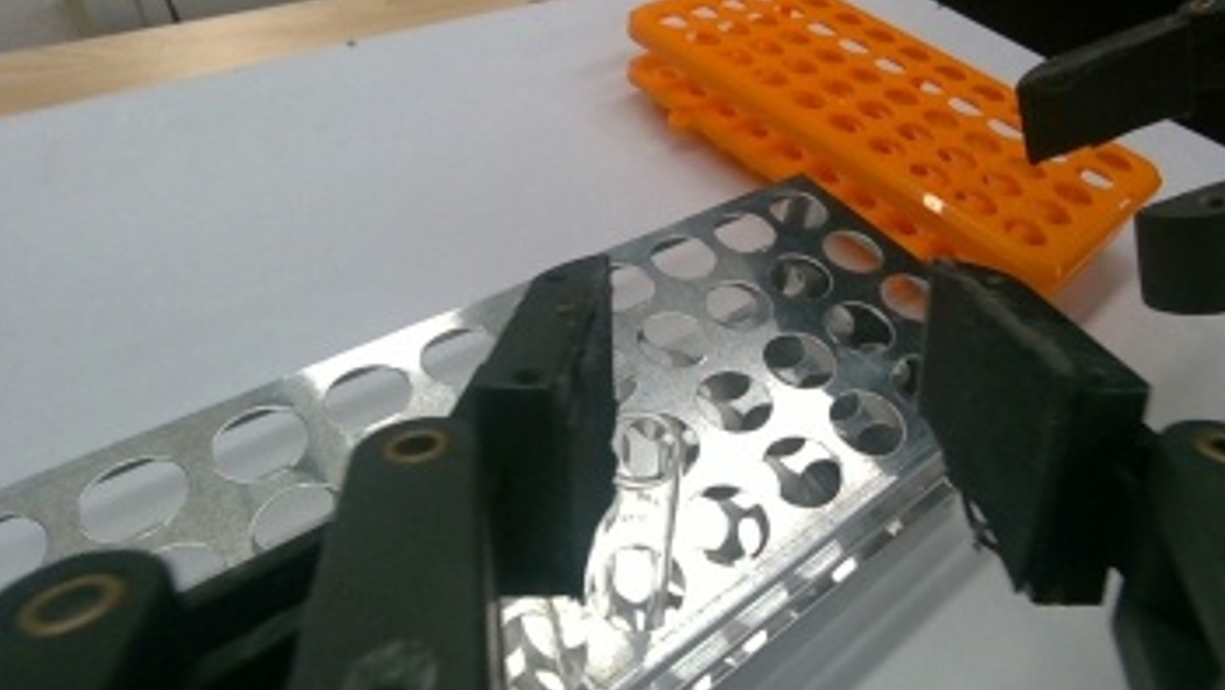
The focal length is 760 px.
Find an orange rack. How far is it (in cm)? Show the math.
Position in the image: (778, 71)
Endpoints: (644, 6), (1104, 243)
Span in pixels = sqrt((1104 - 644)**2 + (243 - 6)**2) = 517 px
Physical span ~ 24.4 cm
Depth = focal length * physical span / span in pixels = 760 * 24.4 / 517 = 35.9 cm
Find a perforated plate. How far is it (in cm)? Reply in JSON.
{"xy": [778, 457], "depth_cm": 17.5}
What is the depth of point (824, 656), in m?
0.22
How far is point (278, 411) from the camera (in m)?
0.17
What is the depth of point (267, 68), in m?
0.39
